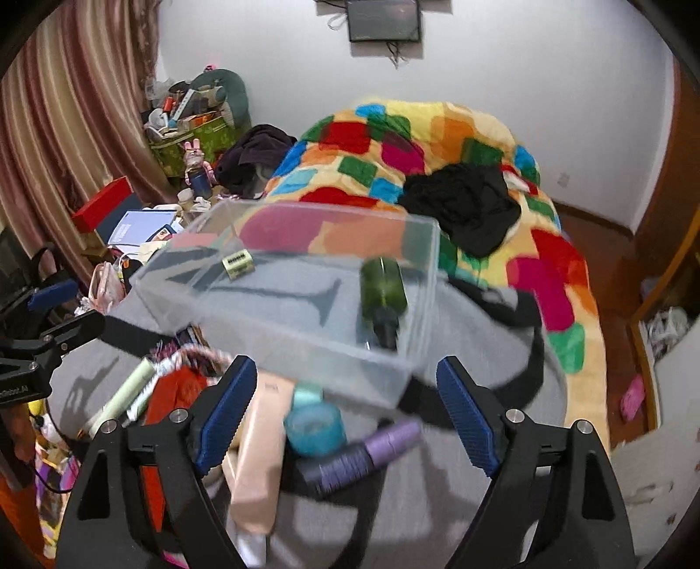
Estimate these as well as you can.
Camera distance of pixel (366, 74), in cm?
Roughly 122.2 centimetres.

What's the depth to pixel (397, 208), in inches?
Roughly 21.5 inches.

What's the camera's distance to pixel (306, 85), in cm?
Roughly 133.8 centimetres.

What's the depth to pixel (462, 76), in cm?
Roughly 107.3 centimetres.

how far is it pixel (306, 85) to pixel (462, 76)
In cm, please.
Roughly 95.1 centimetres.

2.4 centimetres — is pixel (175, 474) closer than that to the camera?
Nope.

